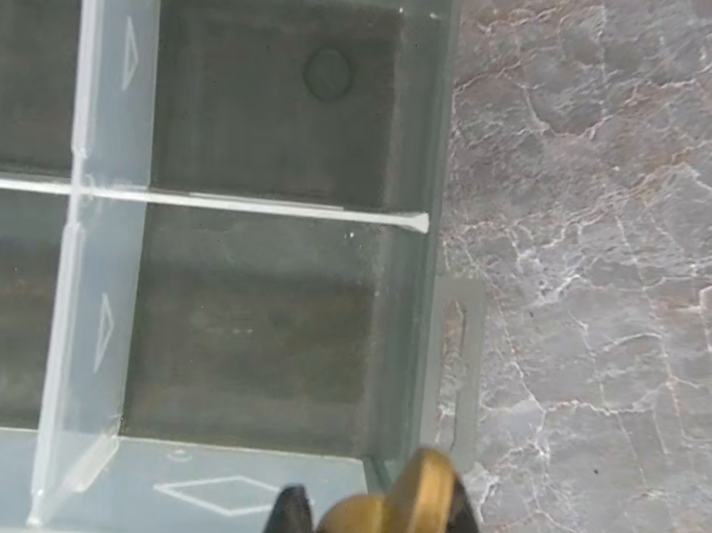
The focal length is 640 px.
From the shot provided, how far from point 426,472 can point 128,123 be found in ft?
0.36

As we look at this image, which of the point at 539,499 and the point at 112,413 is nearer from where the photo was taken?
the point at 112,413

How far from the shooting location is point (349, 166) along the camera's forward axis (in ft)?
0.61

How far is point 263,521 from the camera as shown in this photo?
151mm

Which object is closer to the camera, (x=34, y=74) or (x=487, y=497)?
(x=34, y=74)

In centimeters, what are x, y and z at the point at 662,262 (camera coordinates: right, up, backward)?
(9.5, 0.2, -20.2)

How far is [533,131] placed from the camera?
196mm

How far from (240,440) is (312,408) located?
22 millimetres

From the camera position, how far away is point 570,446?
0.666ft

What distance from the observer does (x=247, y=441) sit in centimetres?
19.1

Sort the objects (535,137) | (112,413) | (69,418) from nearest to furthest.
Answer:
(69,418), (112,413), (535,137)

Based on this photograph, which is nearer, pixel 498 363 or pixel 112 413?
pixel 112 413

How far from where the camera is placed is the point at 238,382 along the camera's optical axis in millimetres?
189

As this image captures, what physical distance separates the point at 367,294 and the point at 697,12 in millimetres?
134

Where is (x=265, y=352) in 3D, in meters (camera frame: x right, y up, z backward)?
(-0.025, -0.021, -0.189)

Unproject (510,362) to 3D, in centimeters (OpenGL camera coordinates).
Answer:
(4.6, -2.5, -20.0)

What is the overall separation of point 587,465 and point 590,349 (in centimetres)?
3.2

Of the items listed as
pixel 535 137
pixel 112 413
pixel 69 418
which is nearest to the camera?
pixel 69 418

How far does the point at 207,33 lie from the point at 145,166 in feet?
0.13

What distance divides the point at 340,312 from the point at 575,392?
7.5 centimetres

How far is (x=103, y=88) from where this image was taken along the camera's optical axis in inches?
5.46

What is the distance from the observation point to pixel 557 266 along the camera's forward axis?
199 millimetres

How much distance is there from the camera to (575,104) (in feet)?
0.65
